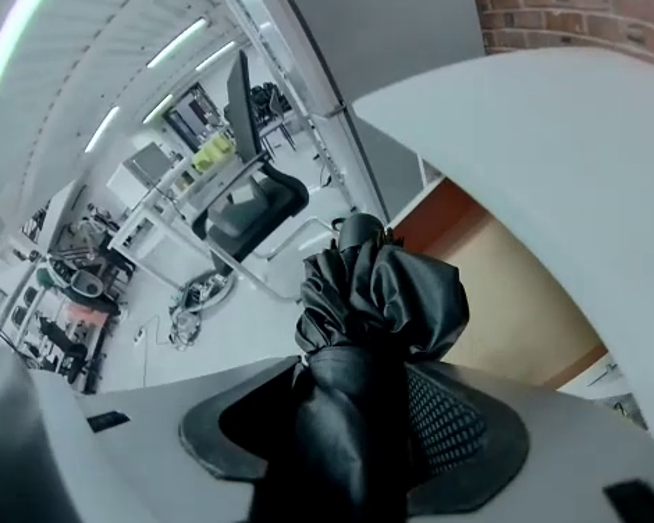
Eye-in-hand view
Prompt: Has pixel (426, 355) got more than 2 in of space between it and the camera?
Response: yes

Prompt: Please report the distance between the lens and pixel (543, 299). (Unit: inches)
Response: 7.9 in

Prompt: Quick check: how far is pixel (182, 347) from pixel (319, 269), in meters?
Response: 1.753 m

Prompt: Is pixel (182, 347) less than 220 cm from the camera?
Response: yes

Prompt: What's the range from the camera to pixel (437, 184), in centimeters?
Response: 26.2 cm

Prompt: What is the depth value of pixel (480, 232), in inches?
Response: 11.3 in

